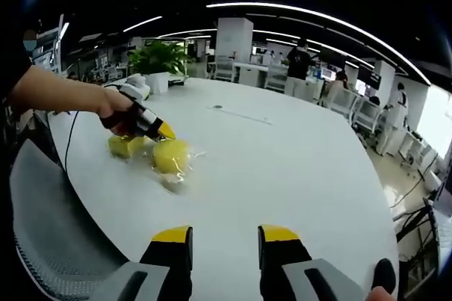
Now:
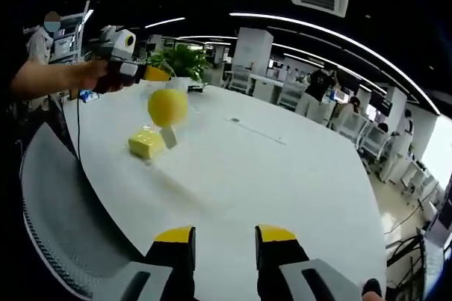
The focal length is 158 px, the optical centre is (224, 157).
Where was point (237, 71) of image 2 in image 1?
[220, 61]
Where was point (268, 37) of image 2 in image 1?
[248, 25]
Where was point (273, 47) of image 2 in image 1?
[254, 34]
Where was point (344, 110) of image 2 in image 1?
[333, 88]
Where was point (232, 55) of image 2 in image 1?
[214, 47]
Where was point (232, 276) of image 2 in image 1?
[230, 276]
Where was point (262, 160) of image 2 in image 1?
[252, 145]
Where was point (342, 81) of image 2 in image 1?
[328, 59]
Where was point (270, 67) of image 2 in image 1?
[254, 54]
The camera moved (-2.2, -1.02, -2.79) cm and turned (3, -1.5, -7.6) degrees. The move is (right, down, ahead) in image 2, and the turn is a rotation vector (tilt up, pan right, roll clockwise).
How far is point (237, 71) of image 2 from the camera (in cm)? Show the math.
Match in image 1: (220, 61)
Lens distortion: too large to triangulate
Depth by eye ≈ 312.0 cm
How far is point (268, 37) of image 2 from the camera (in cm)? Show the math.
Match in image 1: (248, 25)
Lens distortion: too large to triangulate
Depth by eye ≈ 425.6 cm
